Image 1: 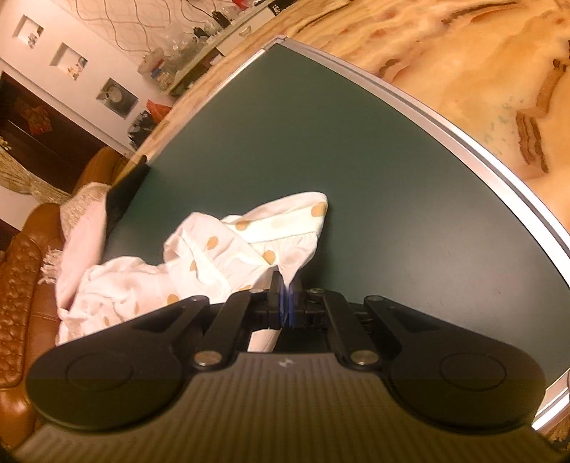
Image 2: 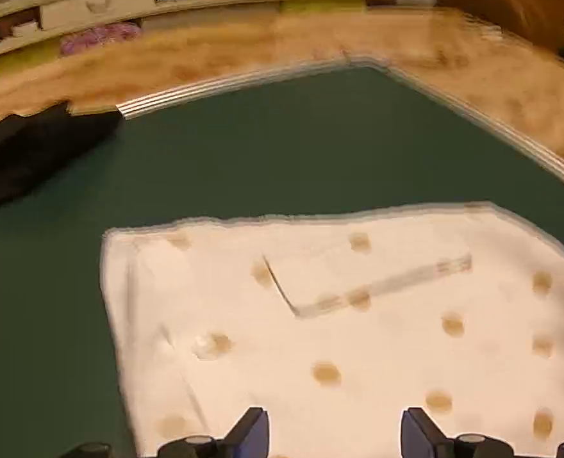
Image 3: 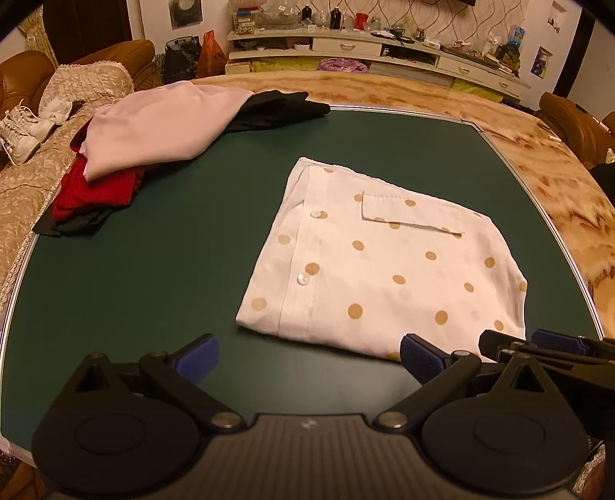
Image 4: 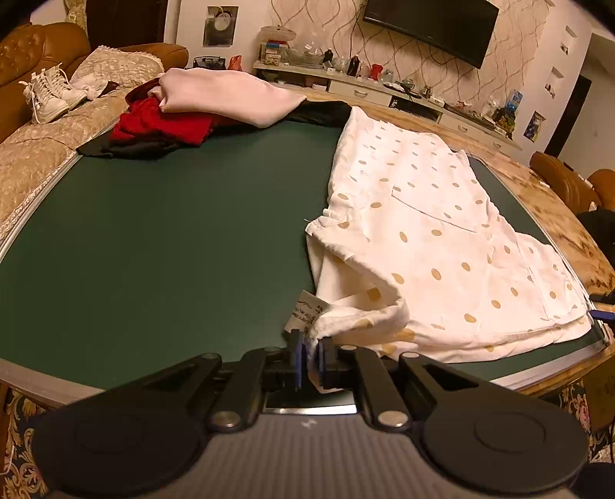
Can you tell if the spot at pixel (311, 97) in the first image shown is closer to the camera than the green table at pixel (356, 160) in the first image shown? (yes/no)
no
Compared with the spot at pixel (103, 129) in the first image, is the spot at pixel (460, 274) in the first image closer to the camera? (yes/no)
yes
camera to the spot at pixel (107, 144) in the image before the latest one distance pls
By my estimate, the spot at pixel (107, 144) in the image before the latest one is 304 millimeters from the camera.
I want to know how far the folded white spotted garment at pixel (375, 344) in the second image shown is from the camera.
From the lens, the folded white spotted garment at pixel (375, 344) in the second image shown is about 226 millimeters away.
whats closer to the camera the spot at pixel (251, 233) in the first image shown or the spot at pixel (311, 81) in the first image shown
Out of the spot at pixel (251, 233) in the first image shown and the spot at pixel (311, 81) in the first image shown, closest to the camera is the spot at pixel (251, 233) in the first image shown.
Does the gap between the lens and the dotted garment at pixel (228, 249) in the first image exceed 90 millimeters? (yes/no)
yes
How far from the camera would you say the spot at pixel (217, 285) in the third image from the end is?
The spot at pixel (217, 285) in the third image from the end has a depth from the camera of 255 millimeters.
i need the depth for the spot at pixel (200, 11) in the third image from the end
The distance from the camera to the spot at pixel (200, 11) in the third image from the end is 1939 millimeters.
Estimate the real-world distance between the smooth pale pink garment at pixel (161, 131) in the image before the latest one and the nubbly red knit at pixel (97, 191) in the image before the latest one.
The actual distance between the smooth pale pink garment at pixel (161, 131) in the image before the latest one and the nubbly red knit at pixel (97, 191) in the image before the latest one is close to 128 millimeters.
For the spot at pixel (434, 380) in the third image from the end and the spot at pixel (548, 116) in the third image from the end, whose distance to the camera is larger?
Comparing the spot at pixel (548, 116) in the third image from the end and the spot at pixel (434, 380) in the third image from the end, the more distant object is the spot at pixel (548, 116) in the third image from the end.
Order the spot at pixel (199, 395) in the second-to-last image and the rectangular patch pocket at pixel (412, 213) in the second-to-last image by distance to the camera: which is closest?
Looking at the spot at pixel (199, 395) in the second-to-last image and the rectangular patch pocket at pixel (412, 213) in the second-to-last image, what sits nearer the lens is the spot at pixel (199, 395) in the second-to-last image.
